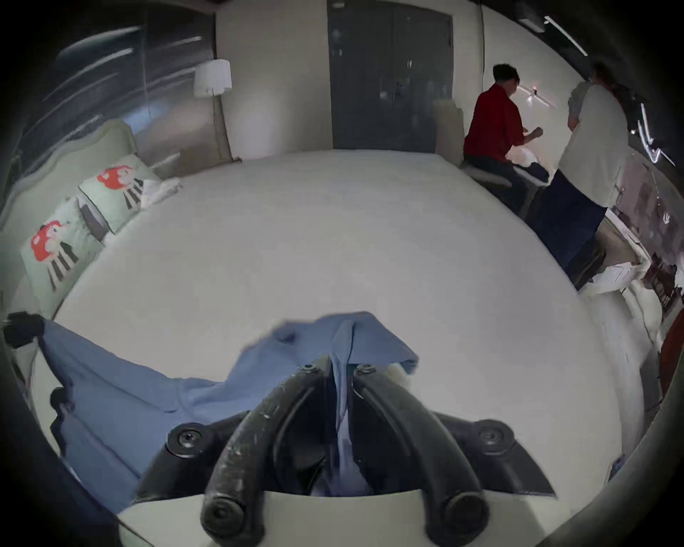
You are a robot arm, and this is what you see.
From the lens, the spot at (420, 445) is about 42 millimeters away.
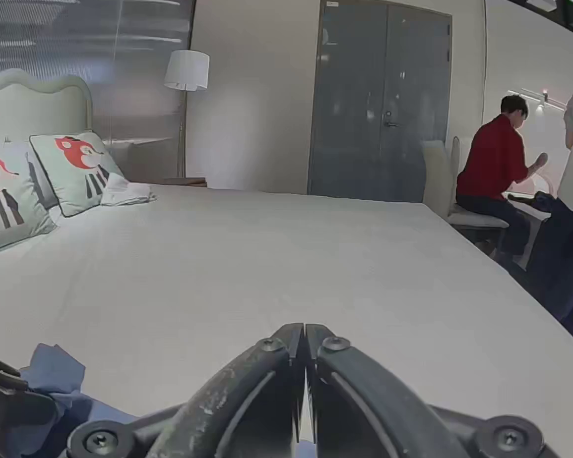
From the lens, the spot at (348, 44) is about 2353 millimeters away.
